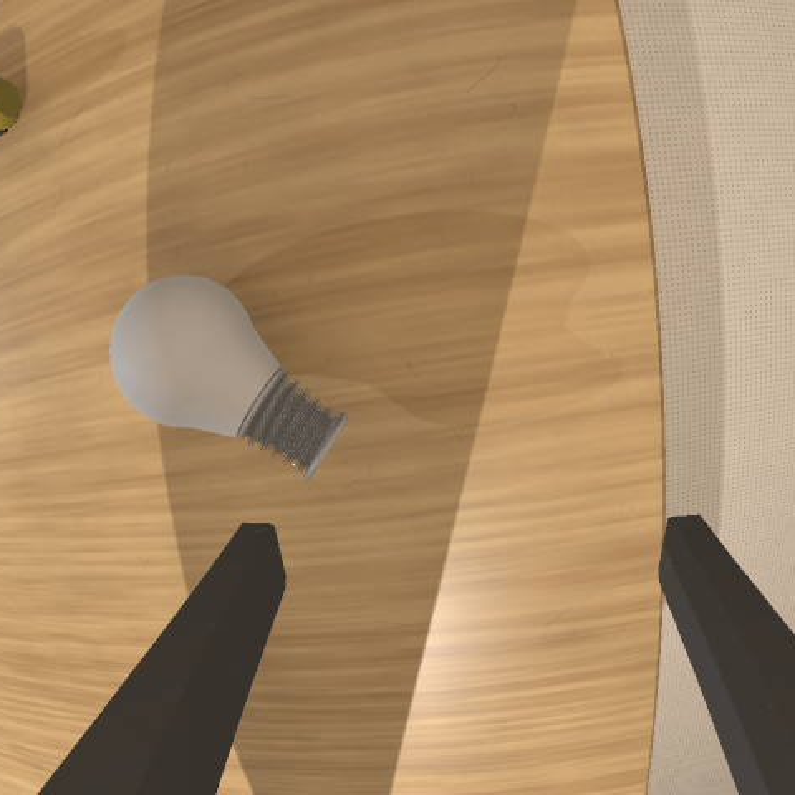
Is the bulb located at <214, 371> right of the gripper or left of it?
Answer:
For the bulb located at <214, 371>, it's left.
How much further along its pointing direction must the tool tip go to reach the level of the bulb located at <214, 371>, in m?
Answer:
Roughly 0.055 metres.
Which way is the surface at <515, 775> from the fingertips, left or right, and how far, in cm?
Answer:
About 2.6 centimetres right, I think.
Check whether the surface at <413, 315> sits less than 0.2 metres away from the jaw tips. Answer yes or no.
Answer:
yes
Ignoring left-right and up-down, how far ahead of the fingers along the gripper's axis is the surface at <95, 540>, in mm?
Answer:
I'd say 93 millimetres.
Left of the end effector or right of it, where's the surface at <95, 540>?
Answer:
Left, that's it.
